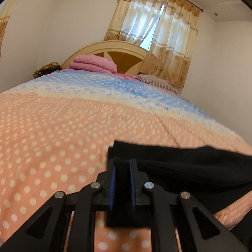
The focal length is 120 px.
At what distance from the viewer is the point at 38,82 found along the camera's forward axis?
1.552 ft

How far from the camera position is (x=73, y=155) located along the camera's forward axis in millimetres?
164

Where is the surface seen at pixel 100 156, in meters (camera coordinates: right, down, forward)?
(-0.040, 0.047, 0.181)

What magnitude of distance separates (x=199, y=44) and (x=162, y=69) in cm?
104.0

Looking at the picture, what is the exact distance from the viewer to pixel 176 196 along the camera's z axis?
0.066 m

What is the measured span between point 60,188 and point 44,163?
4.7 centimetres

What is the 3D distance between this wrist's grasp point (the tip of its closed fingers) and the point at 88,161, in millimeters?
63

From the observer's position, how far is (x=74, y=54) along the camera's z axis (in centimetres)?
145.4

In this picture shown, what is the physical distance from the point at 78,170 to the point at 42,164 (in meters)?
0.054

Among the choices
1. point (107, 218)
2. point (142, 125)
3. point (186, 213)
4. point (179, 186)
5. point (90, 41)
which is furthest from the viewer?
point (90, 41)

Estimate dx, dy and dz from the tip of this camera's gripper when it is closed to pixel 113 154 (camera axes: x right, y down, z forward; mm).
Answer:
(-15, 2, 52)

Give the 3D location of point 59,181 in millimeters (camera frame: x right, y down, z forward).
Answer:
(-83, 68, 120)

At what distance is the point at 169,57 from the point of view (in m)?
1.591

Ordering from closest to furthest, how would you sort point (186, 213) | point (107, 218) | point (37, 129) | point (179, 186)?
point (186, 213), point (107, 218), point (179, 186), point (37, 129)

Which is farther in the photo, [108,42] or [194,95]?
[194,95]

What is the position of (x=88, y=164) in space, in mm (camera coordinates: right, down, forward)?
(-53, 55, 159)

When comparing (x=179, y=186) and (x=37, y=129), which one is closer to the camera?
(x=179, y=186)

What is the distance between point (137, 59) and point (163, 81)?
51.3 centimetres

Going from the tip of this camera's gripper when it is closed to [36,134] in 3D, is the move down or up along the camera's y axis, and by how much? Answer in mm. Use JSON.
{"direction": "up", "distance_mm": 30}

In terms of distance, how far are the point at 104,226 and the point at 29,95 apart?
1.454 ft

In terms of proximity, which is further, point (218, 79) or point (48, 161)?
point (218, 79)

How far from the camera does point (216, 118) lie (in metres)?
1.512

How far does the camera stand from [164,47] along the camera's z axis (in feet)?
4.961

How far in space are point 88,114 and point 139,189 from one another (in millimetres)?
255

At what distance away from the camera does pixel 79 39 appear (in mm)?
1380

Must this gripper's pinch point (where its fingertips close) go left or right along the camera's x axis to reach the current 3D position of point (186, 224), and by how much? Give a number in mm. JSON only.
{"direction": "right", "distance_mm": 38}

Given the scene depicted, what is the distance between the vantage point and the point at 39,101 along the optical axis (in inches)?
11.40
